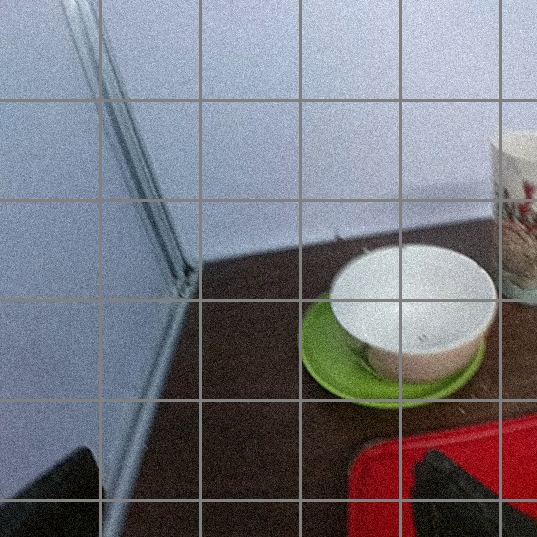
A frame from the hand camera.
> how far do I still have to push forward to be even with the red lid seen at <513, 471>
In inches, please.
1.9
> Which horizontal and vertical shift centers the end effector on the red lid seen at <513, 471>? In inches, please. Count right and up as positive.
(+6.3, -3.7)
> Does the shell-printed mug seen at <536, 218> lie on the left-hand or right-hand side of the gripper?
right
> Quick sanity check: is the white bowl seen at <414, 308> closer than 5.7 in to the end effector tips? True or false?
false
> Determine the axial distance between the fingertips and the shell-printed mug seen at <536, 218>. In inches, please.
6.7
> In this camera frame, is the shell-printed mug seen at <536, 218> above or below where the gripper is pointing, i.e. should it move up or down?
up
